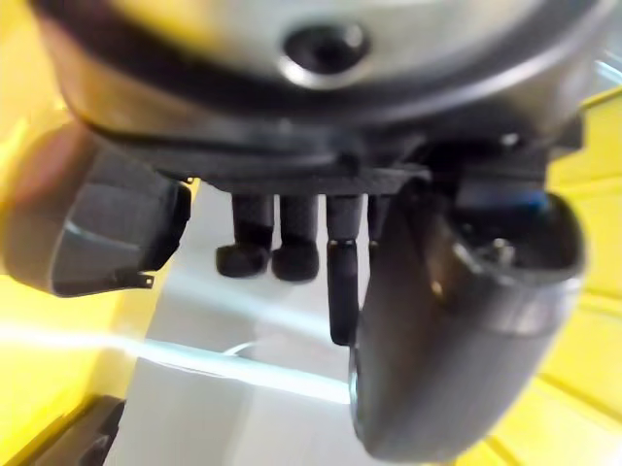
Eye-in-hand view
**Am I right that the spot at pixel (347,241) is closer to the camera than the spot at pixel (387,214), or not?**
no

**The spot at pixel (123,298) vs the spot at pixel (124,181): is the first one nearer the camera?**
no

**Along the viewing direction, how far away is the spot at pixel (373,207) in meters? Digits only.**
0.115

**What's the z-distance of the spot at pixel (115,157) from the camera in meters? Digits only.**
0.243

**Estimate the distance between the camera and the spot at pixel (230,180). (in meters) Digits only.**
0.066

